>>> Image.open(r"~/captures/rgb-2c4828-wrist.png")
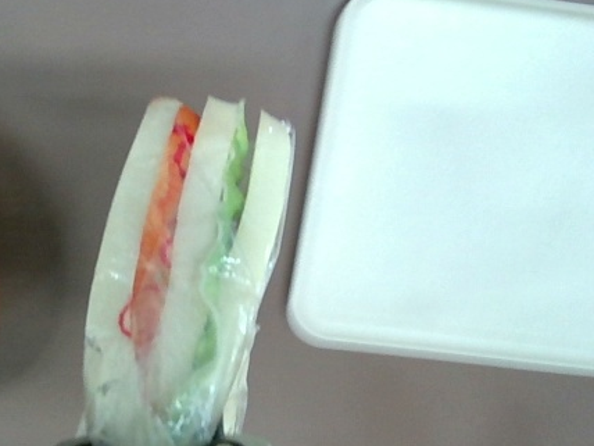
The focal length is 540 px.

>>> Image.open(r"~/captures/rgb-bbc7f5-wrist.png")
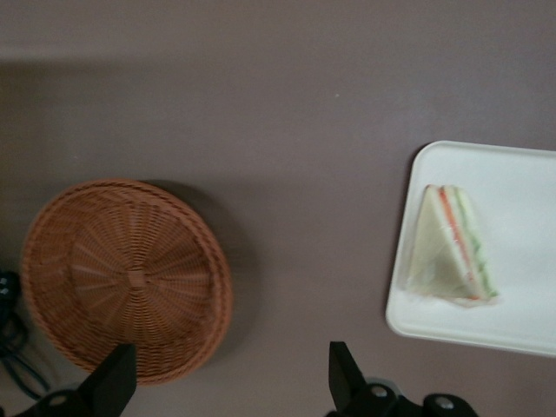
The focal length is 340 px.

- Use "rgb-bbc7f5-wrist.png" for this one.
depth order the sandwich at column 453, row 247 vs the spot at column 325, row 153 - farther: the spot at column 325, row 153
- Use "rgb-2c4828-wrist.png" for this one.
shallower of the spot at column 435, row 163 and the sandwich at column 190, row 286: the sandwich at column 190, row 286
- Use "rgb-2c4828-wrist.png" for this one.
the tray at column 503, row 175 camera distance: 40 cm
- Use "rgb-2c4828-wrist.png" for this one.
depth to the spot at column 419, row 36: 36 cm
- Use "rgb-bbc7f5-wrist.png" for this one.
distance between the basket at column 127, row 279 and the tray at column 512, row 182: 54 cm
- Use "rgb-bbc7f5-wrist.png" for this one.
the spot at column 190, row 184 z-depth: 46 cm
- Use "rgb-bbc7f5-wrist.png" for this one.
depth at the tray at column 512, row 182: 42 cm
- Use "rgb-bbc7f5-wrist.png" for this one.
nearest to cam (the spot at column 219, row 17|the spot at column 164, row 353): the spot at column 219, row 17
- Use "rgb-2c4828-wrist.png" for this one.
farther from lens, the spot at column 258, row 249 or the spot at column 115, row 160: the spot at column 115, row 160
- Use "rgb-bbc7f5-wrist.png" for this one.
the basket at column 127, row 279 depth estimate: 48 cm
